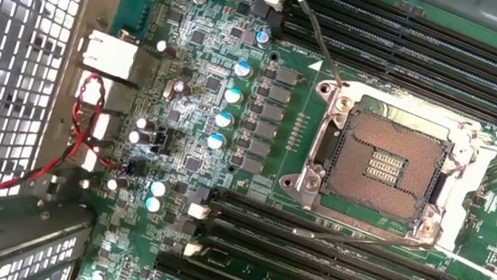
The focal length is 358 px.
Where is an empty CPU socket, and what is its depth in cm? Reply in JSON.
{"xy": [384, 165], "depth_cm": 20.1}
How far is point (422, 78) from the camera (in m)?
0.196
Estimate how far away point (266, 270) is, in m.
0.198
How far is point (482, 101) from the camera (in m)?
0.197
